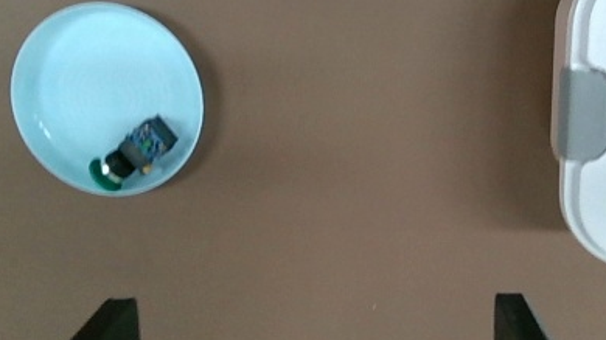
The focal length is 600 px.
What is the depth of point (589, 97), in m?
0.405
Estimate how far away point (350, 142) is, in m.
0.580
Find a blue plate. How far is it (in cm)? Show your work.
Location: (61, 92)
Edges: (36, 27), (178, 170)
Apparent size = √((178 - 36)² + (170 - 27)²) = 202 px
True size ≈ 18.8 cm
Distance from the camera = focal length × true size / apparent size = 600 × 18.8 / 202 = 55.8 cm
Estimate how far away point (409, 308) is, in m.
0.611
